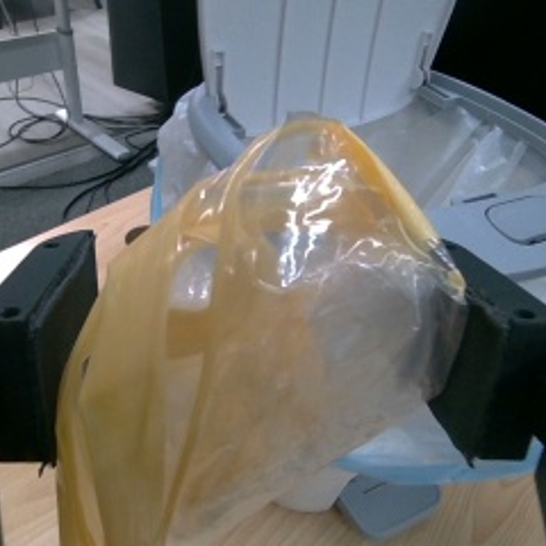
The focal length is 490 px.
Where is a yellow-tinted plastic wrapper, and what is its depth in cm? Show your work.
Position in the image: (271, 335)
Edges: (60, 463), (422, 215)
Size in the image = sqrt((422 - 60)^2 + (463 - 215)^2) = 439 px
Actual size: about 7.7 cm
Depth = focal length * actual size / size in the image = 490 * 7.7 / 439 = 8.6 cm
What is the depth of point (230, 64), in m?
0.261
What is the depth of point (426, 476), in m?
0.223
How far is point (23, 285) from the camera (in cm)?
8.5
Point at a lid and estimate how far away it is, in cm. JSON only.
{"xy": [328, 58], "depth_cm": 28.4}
